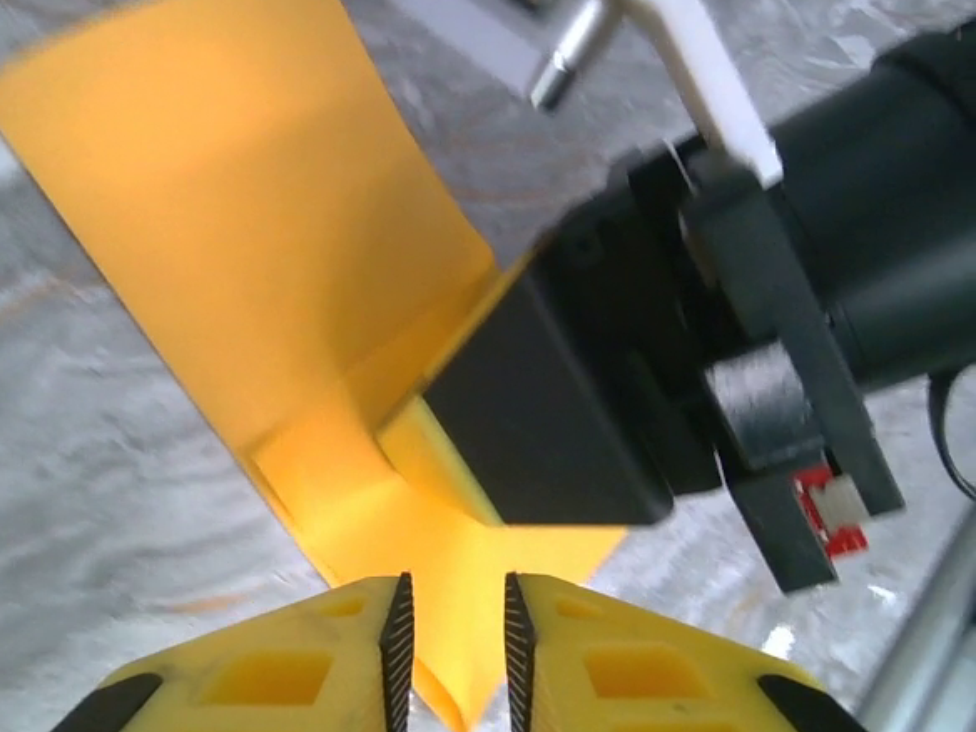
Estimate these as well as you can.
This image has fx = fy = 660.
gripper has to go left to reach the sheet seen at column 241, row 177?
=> Yes
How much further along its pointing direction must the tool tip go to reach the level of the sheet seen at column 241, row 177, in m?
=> 0.104 m
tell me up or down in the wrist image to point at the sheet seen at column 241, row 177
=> Up
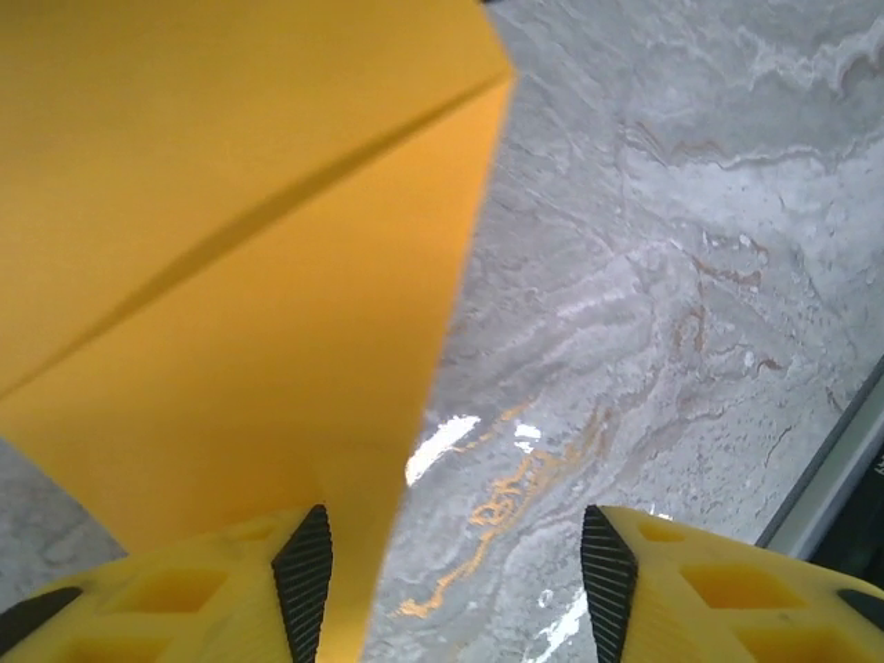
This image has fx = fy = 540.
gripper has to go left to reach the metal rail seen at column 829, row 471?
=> No
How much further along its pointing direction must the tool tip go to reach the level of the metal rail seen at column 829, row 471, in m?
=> 0.099 m
